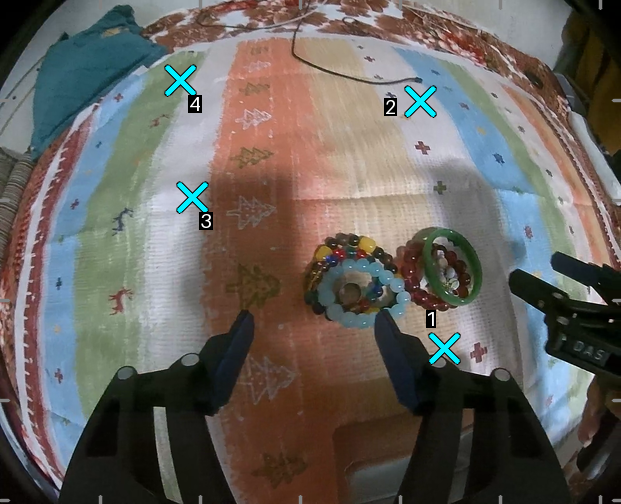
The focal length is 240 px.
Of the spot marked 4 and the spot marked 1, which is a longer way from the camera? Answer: the spot marked 4
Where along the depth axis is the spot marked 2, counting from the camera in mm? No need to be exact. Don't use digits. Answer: two hundred seventy-four millimetres
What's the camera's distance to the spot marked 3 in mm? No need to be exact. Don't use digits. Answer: one hundred ninety-eight millimetres
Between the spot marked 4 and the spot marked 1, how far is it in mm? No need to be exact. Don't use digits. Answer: five hundred twelve millimetres
